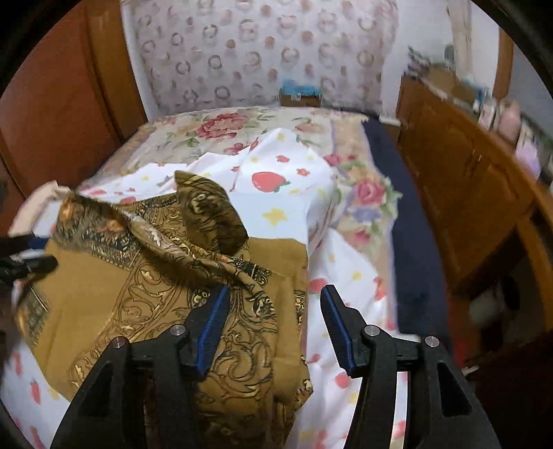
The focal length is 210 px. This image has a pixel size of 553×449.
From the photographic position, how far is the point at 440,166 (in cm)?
96.1

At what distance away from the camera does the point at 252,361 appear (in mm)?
89

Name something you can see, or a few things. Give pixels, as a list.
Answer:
- wooden wardrobe [59,104]
- beige garment [38,204]

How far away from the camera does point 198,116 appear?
119.4 centimetres

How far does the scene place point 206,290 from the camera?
0.130 m

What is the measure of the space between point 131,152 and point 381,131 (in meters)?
1.429

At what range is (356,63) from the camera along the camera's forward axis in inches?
48.51

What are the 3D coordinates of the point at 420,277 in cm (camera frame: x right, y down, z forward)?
(36.7, 11.2, 46.9)

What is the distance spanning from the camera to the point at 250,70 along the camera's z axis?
4.706 feet

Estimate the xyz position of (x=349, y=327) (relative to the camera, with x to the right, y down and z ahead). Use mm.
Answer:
(29, 39, 80)

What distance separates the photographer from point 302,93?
1.431 m

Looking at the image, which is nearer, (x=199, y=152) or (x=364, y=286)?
(x=364, y=286)

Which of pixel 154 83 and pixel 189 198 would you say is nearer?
pixel 189 198

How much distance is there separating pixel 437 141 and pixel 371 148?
53.7 centimetres

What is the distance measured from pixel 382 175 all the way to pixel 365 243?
0.387 metres

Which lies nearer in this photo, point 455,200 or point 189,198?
point 189,198

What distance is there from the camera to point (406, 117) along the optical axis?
4.328ft

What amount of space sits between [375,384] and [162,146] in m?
1.268
